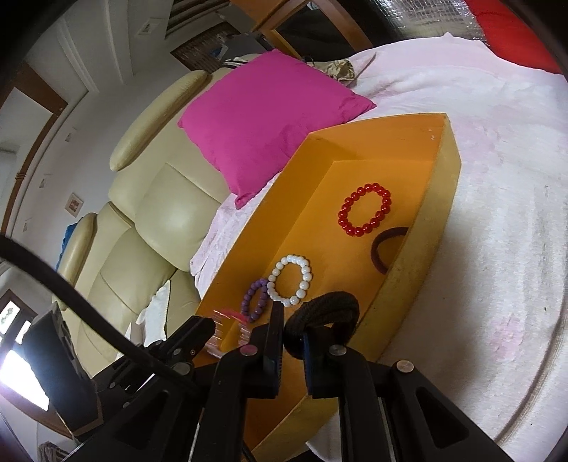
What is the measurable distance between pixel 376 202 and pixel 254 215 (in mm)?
146

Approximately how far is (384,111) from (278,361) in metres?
0.437

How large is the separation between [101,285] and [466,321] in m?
0.945

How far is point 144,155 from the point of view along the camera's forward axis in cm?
57.9

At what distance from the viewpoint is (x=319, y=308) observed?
0.088 metres

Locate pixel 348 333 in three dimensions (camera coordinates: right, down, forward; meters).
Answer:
(0.029, 0.040, 0.097)

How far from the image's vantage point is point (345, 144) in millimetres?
256

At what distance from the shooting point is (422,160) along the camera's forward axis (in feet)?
0.617

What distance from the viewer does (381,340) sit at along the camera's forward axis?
131 millimetres

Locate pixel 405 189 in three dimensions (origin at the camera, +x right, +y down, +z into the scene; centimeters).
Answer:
(11.9, -6.2, 19.2)

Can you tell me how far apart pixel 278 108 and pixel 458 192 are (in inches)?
15.17

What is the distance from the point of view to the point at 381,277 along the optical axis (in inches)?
6.65

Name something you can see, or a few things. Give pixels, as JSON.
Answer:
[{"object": "dark brown hair tie", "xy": [321, 311]}]

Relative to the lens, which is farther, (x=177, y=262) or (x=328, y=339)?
(x=177, y=262)

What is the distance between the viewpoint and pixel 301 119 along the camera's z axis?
386 mm

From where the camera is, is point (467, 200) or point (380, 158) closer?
point (467, 200)

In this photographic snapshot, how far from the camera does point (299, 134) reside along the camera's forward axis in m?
0.397

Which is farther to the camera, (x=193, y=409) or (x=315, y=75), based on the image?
(x=315, y=75)
